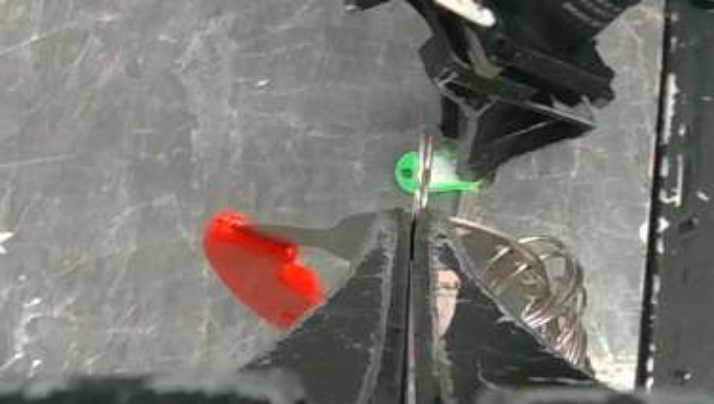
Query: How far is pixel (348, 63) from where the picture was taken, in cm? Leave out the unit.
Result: 47.6
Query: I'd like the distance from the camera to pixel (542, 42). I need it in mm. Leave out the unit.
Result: 327
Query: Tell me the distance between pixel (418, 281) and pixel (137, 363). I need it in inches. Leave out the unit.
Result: 13.0
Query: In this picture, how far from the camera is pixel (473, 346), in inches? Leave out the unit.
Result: 3.5
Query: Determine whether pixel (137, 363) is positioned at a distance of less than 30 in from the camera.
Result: Yes.
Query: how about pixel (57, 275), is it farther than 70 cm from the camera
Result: No.
